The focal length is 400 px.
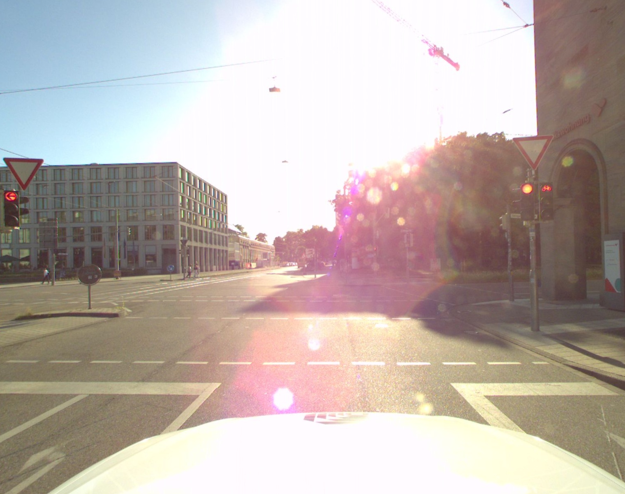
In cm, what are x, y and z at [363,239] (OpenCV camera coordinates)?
(594, -81, 4550)

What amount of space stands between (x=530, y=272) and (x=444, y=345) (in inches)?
791

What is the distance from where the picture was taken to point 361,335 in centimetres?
850

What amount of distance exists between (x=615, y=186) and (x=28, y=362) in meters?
13.5

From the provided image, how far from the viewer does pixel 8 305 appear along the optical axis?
17260 millimetres

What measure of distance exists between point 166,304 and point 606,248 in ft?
47.4

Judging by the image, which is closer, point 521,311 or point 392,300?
point 521,311

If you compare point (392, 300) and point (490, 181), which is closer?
point (392, 300)

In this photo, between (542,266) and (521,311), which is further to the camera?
(542,266)

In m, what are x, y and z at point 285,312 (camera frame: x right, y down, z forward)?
(-0.83, 2.07, 12.63)

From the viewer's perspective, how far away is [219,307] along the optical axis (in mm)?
14027

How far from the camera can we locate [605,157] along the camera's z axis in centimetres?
1061

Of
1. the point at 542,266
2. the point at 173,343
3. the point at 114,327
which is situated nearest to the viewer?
the point at 173,343

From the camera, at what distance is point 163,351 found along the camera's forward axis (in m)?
7.27

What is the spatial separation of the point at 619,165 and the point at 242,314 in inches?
439

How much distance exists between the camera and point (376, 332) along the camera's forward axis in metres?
8.96

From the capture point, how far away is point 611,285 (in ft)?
32.4

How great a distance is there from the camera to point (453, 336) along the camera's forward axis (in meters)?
8.27

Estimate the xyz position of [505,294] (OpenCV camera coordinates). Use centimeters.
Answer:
(863, 209, 1736)

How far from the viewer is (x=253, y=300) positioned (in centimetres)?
1660

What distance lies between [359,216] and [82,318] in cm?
3750

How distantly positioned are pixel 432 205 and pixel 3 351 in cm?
3913

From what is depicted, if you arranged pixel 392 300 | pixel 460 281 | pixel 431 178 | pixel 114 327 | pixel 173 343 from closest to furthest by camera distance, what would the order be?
pixel 173 343, pixel 114 327, pixel 392 300, pixel 460 281, pixel 431 178
